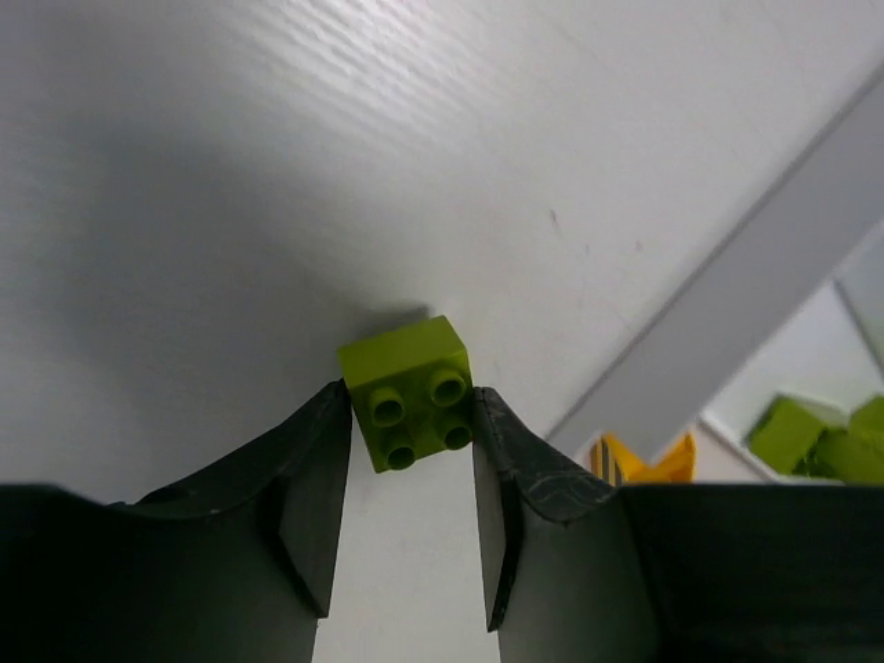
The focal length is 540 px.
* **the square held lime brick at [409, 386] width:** 3cm.
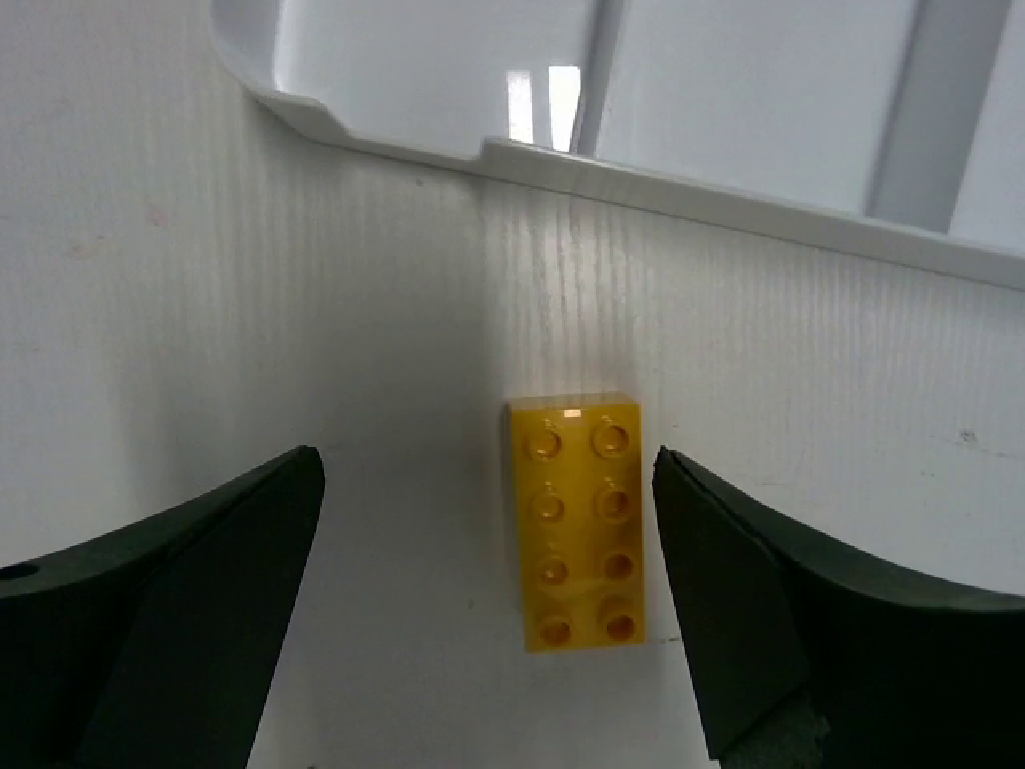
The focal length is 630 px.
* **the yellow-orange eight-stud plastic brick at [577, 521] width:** 3cm.
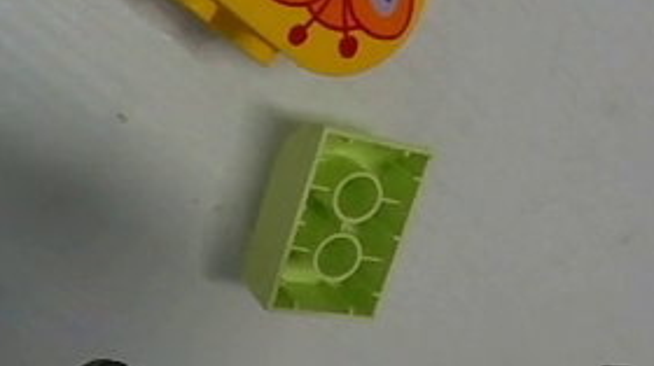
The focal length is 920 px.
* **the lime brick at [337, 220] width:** 3cm.
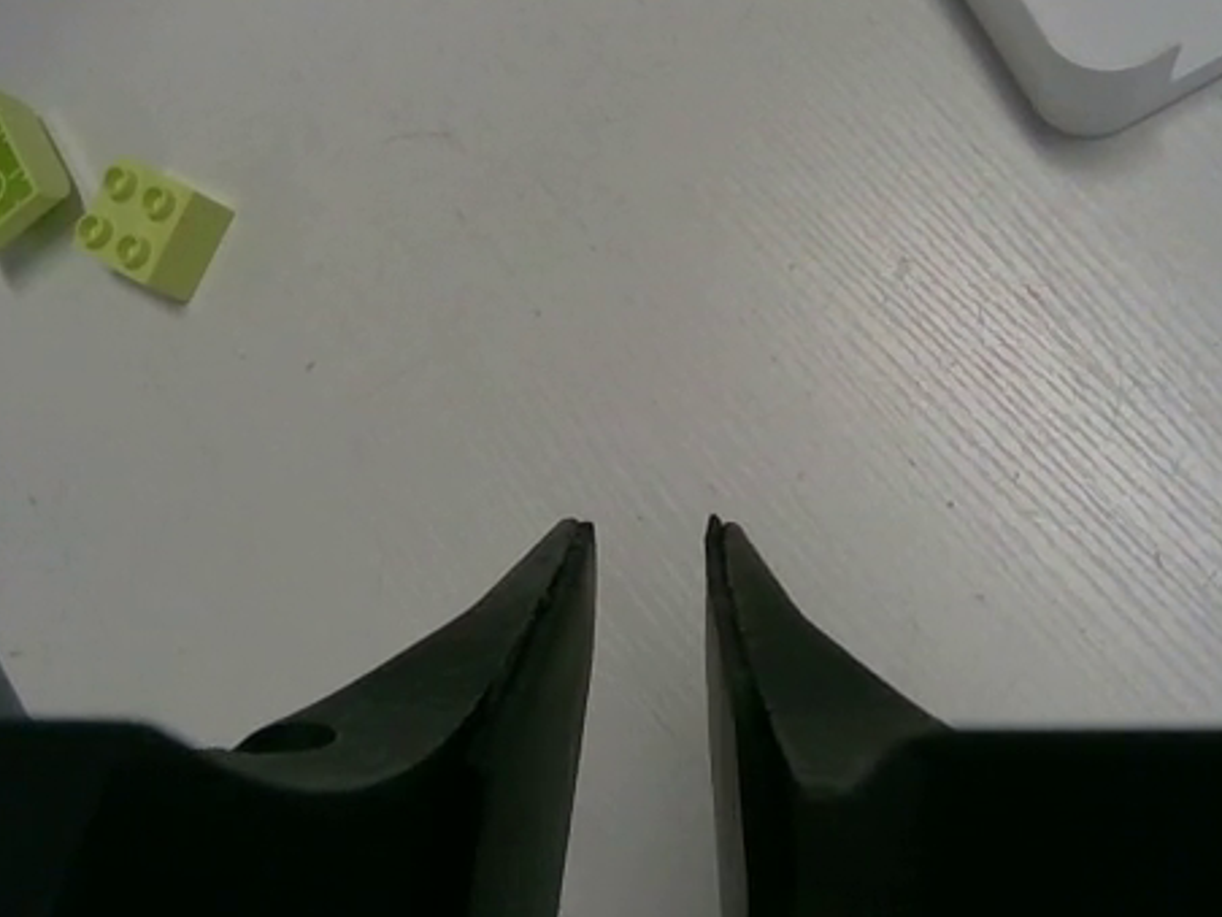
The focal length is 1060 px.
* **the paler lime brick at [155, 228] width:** 4cm.
